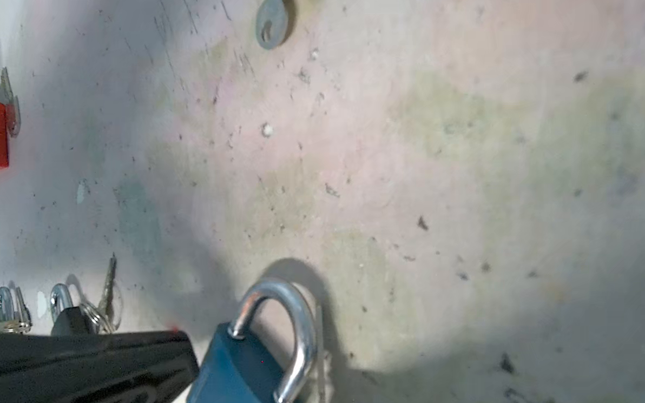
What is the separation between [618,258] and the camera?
0.215ft

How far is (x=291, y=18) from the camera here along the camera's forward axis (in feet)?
0.377

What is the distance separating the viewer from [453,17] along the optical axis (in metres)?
0.086

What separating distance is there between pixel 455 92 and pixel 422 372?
0.201 ft

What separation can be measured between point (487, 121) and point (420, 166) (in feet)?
0.054

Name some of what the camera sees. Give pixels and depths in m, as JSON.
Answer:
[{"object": "black padlock", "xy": [68, 323], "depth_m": 0.190}]

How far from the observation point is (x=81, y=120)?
0.669 feet

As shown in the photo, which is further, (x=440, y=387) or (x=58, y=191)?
(x=58, y=191)

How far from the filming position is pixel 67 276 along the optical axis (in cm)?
21.8

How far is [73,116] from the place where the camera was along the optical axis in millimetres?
211

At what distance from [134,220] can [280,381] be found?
4.33 inches

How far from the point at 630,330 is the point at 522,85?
4.8 cm

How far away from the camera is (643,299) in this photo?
6.3 centimetres

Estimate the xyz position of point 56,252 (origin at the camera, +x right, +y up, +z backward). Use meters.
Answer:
(-0.168, -0.031, -0.229)

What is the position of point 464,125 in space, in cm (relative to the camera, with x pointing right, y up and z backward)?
(3.1, 1.5, -8.3)

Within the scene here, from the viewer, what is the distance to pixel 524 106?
76 millimetres

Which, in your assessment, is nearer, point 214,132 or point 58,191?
point 214,132

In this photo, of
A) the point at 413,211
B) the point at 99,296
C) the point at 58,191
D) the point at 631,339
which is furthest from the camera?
the point at 58,191
